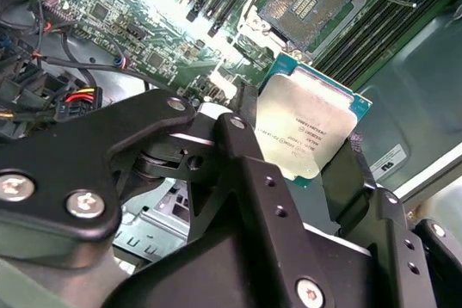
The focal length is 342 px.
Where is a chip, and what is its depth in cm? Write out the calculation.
Location: (310, 120)
Edge pixels: (257, 98), (340, 145)
Size in pixels = √((340 − 257)² + (145 − 98)²) = 95 px
True size ≈ 4.1 cm
Depth = focal length × true size ÷ size in pixels = 342 × 4.1 ÷ 95 = 14.8 cm
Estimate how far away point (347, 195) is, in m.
0.13
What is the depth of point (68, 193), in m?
0.06
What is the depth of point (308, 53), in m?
0.30
